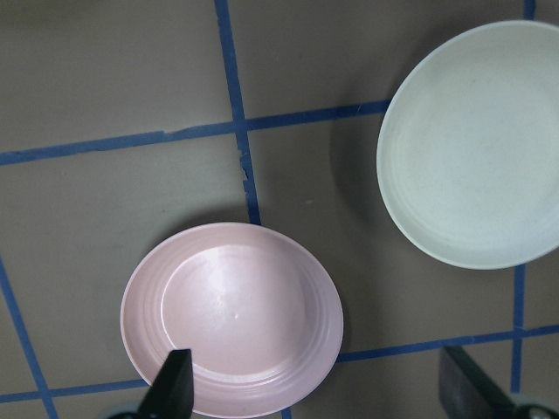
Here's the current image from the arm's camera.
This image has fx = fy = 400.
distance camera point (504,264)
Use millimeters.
About 341 mm.

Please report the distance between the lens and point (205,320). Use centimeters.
About 37.7 cm.

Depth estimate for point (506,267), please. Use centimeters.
About 36.5 cm.

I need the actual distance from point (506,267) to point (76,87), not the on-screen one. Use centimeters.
About 39.6 cm.

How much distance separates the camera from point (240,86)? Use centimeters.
About 31.6 cm.

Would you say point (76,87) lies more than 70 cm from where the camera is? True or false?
False.

